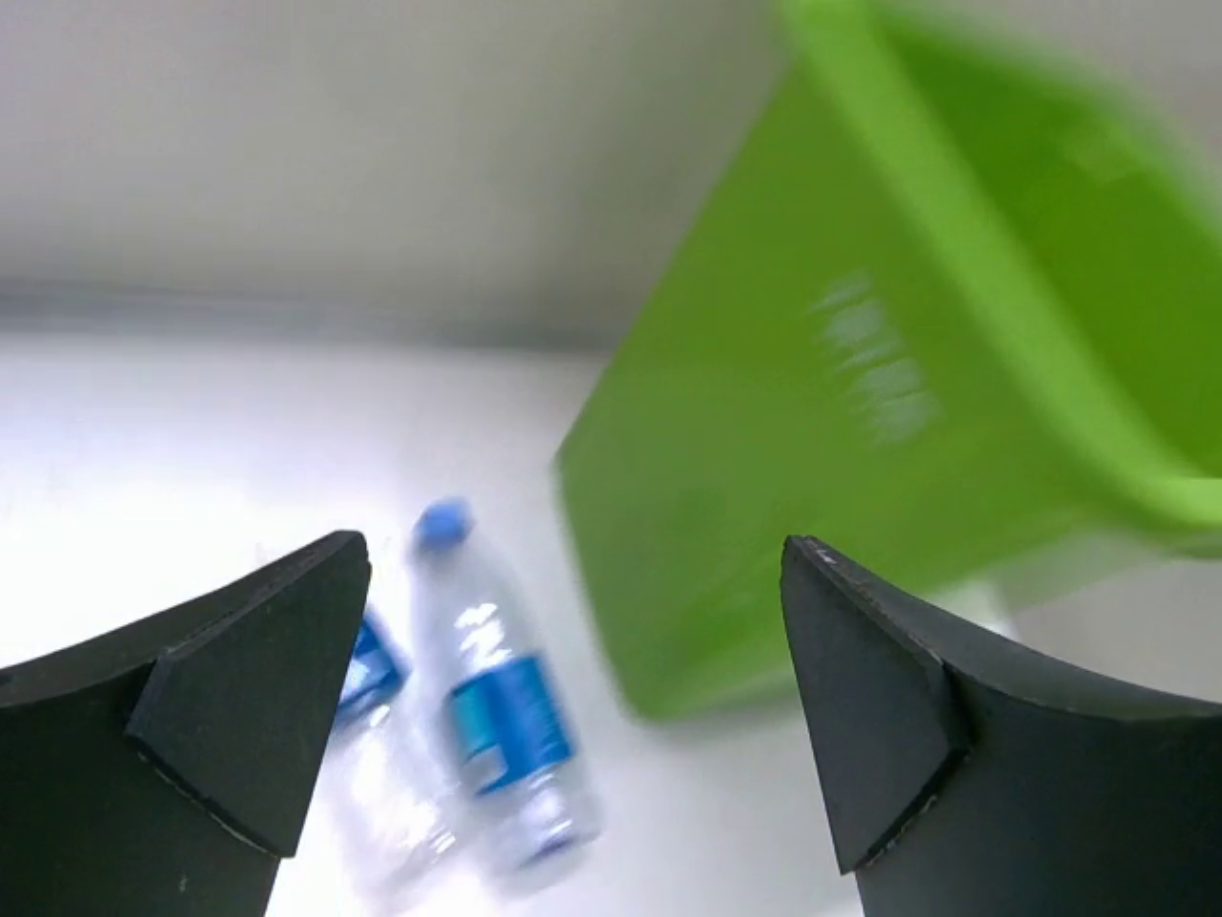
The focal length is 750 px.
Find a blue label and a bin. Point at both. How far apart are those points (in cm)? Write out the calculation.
Blue label: pixel (506, 717), depth ≈ 43.2 cm
Bin: pixel (923, 344), depth ≈ 27.9 cm
Difference across the image ≈ 25.8 cm
Depth difference = 43.2 - 27.9 = 15.3 cm
Total distance = sqrt(difference across the image^2 + depth difference^2) = sqrt(25.8^2 + 15.3^2) = 30.0 cm
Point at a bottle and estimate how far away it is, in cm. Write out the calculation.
Pixel: (524, 778)
Opposite edges: (435, 504), (549, 856)
Span in pixels = sqrt((549 - 435)^2 + (856 - 504)^2) = 370 px
Real span ≈ 22.6 cm
Depth = focal length * real span / span in pixels = 750 * 22.6 / 370 = 45.8 cm
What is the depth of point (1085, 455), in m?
0.224
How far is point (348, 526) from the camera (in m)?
0.519
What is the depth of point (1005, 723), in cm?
6.7
